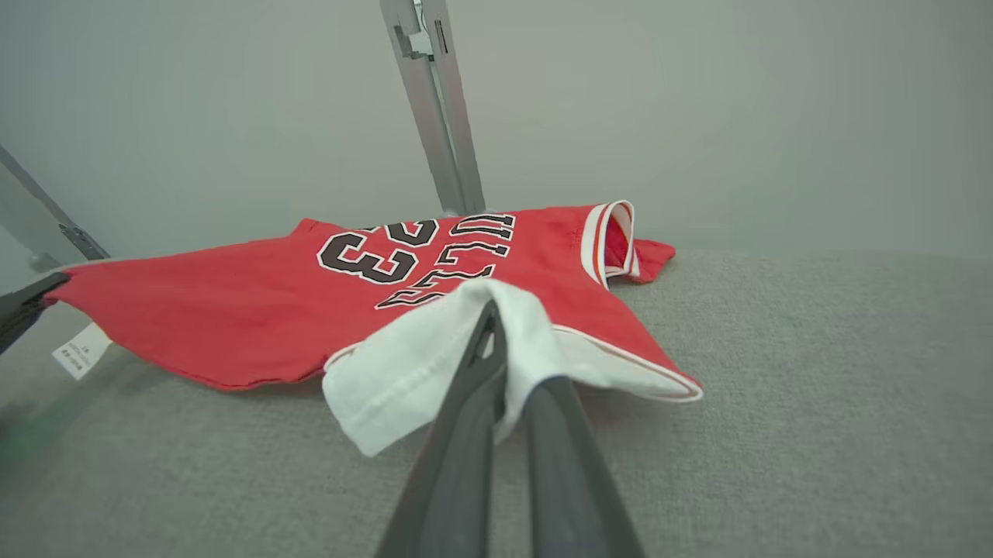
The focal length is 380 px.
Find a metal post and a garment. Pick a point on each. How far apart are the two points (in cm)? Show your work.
Metal post: at (434, 109), depth ≈ 51.8 cm
Garment: at (233, 325), depth ≈ 25.0 cm
Difference in the image plane ≈ 27.6 cm
Depth difference = 51.8 - 25.0 = 26.8 cm
Distance = √(difference in the image plane² + depth difference²) = √(27.6² + 26.8²) = 38.5 cm
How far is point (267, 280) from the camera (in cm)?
27.2
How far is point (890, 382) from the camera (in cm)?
19.0
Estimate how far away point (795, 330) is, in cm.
22.3
